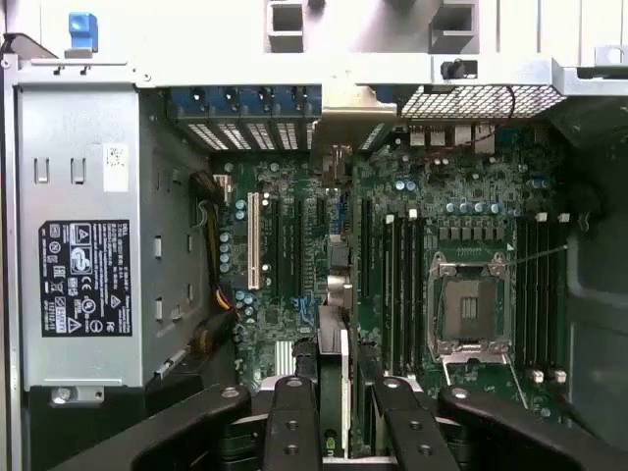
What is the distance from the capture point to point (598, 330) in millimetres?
321

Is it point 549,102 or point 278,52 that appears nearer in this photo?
point 549,102

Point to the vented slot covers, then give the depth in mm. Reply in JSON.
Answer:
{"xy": [245, 132], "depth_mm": 285}

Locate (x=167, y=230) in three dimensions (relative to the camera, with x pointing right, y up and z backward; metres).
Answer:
(-0.096, 0.007, -0.253)

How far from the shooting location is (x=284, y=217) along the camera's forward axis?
0.35 m

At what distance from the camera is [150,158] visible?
0.740 feet

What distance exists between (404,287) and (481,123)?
0.16 meters

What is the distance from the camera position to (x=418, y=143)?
33.8 centimetres

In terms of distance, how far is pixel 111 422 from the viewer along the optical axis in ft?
0.69

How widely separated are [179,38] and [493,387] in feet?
1.46

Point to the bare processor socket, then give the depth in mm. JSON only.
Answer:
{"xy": [469, 309], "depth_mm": 355}

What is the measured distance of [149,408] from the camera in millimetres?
214

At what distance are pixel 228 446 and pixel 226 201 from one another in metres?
0.27

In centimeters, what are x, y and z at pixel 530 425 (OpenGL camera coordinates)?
(4.9, -4.2, -8.6)

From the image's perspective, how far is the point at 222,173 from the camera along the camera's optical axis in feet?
1.16

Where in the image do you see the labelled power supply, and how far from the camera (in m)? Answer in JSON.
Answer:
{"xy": [86, 278], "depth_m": 0.211}

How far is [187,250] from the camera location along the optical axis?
295 millimetres

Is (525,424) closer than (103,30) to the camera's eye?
Yes

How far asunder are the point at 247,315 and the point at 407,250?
158 mm

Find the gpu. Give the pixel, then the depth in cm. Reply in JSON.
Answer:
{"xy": [332, 378], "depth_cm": 12.9}

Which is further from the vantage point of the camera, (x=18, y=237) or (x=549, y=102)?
(x=549, y=102)
